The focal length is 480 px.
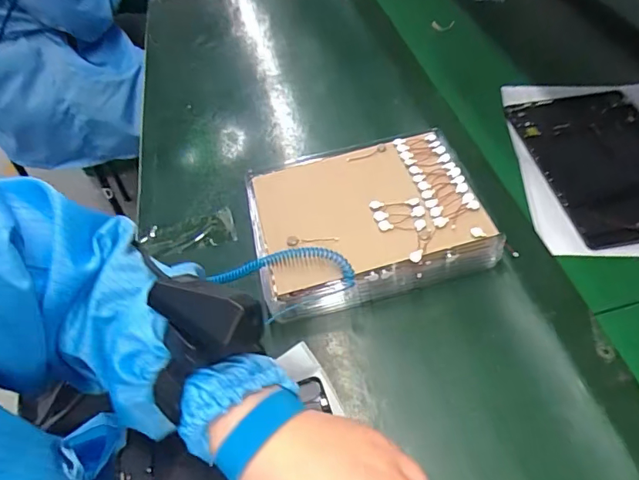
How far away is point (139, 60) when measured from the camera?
1.03 m

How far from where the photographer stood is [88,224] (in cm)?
33.8

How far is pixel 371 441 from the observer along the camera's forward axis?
0.28 m

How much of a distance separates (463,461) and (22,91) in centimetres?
101.6

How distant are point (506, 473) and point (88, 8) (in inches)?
40.08

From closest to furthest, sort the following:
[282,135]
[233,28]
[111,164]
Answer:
[282,135] < [233,28] < [111,164]

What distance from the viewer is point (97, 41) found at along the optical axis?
0.98 meters

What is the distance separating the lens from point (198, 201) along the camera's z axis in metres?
0.56

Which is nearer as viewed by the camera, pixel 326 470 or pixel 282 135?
pixel 326 470

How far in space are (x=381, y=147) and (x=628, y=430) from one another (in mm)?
332

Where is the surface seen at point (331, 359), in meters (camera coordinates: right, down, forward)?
(0.010, 0.099, 0.399)

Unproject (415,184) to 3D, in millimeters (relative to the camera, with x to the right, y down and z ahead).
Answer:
(95, -55, 462)

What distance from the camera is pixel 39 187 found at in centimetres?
33.6

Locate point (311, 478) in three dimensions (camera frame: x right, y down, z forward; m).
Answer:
(-0.004, 0.123, 0.248)

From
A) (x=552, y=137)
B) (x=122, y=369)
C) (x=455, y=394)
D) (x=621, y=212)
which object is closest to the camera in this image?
(x=122, y=369)

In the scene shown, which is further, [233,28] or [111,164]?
[111,164]

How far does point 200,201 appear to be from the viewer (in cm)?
55.9

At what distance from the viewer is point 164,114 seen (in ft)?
2.18

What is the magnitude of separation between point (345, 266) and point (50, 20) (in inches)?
33.60

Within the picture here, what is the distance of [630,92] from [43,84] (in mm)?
1002

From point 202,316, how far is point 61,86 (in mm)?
879

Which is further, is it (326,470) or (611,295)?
(611,295)

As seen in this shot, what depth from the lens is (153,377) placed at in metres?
0.30
